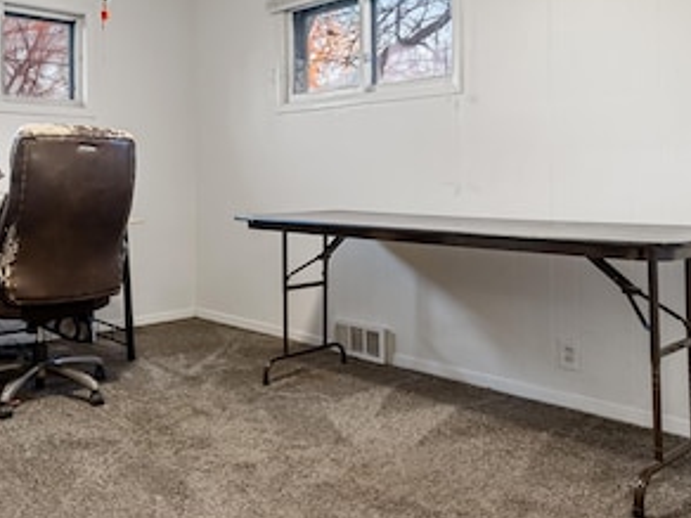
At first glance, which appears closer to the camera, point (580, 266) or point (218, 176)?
point (580, 266)

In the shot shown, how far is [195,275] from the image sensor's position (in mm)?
5004

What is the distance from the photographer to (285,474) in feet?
8.22

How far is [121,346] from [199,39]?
2.17 metres

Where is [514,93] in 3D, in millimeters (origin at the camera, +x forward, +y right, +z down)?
(3447, 731, -754)

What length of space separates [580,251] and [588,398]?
1.12m

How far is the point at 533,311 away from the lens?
348 centimetres

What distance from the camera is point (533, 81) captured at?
339cm

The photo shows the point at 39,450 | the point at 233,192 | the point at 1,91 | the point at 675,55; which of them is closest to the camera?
the point at 39,450

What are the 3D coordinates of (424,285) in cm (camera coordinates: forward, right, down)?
(383, 36, 12)

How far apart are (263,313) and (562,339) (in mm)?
1843

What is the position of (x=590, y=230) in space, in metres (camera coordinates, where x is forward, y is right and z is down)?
(2.77, 0.81, -0.11)

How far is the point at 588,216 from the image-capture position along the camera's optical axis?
329 centimetres

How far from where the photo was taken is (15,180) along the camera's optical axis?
2648 millimetres

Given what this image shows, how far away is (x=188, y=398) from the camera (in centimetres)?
323

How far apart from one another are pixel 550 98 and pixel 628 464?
1481mm

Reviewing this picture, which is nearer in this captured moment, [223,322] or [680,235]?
[680,235]

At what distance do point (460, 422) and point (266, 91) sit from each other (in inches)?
91.6

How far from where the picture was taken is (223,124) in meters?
4.75

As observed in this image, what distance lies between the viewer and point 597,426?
3.19 m

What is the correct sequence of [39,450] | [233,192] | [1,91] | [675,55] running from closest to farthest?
[39,450] < [675,55] < [1,91] < [233,192]

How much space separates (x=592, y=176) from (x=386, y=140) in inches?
41.6

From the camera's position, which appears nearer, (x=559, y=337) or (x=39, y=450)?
(x=39, y=450)
